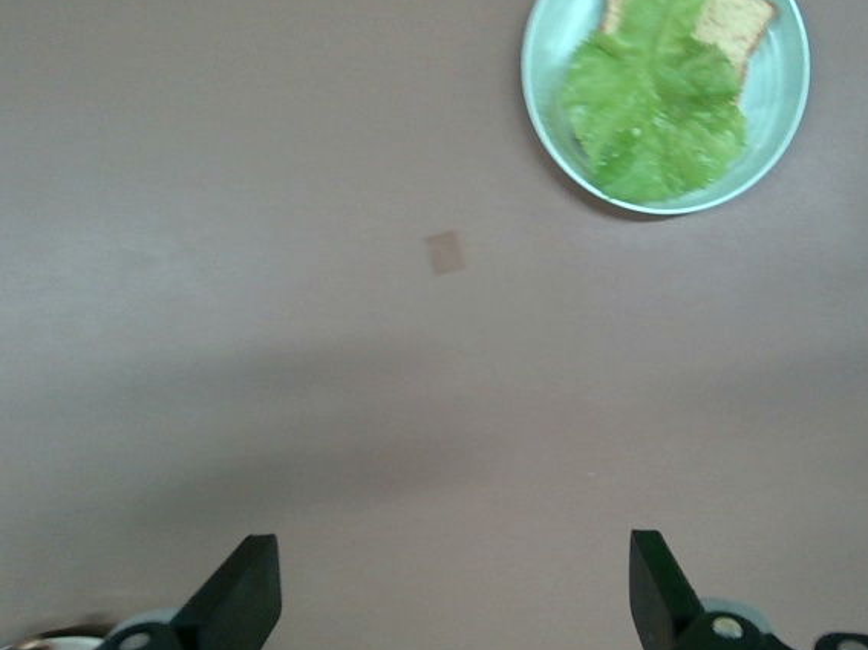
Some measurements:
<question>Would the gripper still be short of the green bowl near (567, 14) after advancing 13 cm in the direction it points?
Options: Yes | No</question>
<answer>Yes</answer>
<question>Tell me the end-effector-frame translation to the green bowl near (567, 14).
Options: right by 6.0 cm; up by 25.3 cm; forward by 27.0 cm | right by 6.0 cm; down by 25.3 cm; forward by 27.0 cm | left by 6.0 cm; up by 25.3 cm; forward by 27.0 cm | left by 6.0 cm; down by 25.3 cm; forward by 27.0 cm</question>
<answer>right by 6.0 cm; up by 25.3 cm; forward by 27.0 cm</answer>
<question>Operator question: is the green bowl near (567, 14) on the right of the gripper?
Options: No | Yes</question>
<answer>Yes</answer>
